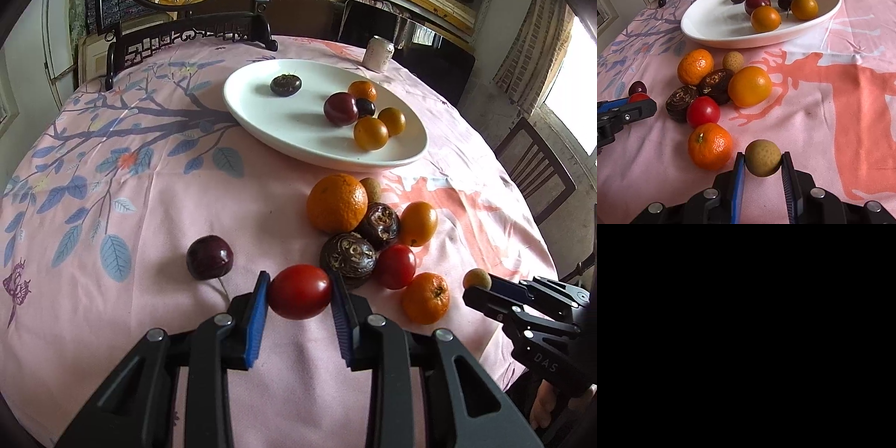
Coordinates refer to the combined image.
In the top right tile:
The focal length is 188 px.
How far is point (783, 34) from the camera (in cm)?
18.8
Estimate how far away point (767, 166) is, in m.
0.111
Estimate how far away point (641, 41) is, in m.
0.344
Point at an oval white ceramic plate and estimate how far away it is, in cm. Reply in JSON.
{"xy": [707, 25], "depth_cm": 27.6}
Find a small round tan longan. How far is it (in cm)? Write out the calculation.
Position in the image: (762, 158)
Edges: (762, 139), (762, 177)
Size in the image = 177 - 139 = 38 px
Real size ~ 2.4 cm
Distance = focal length * real size / size in the image = 188 * 2.4 / 38 = 11.9 cm
